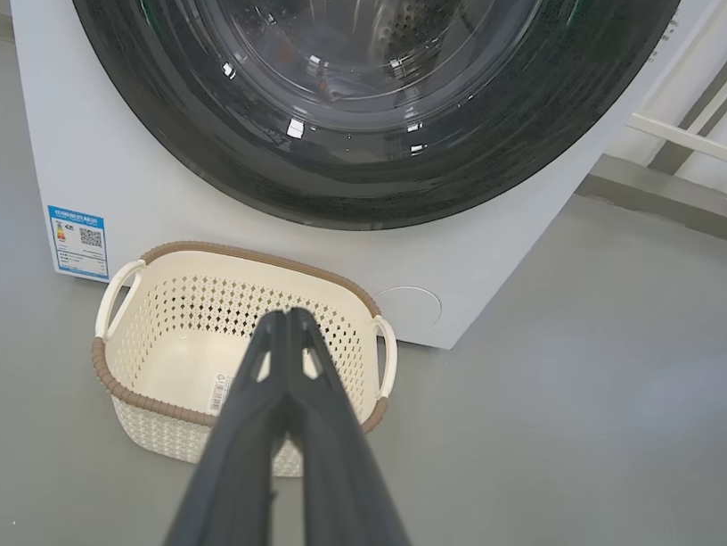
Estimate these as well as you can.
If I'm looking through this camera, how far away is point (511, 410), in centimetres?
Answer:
65.1
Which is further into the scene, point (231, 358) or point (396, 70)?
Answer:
point (231, 358)
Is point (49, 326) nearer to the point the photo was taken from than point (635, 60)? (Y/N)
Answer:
N
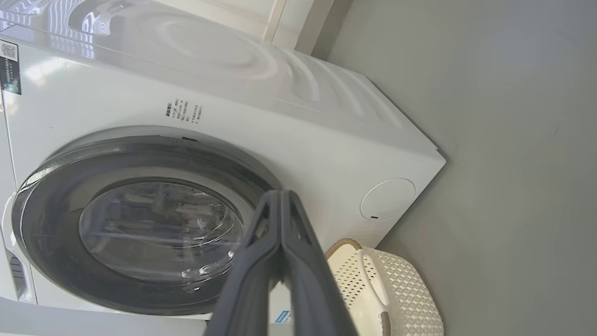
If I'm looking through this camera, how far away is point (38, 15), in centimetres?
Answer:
34.0
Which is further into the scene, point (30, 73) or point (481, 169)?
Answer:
point (481, 169)
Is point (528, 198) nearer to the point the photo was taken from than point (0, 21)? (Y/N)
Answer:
N
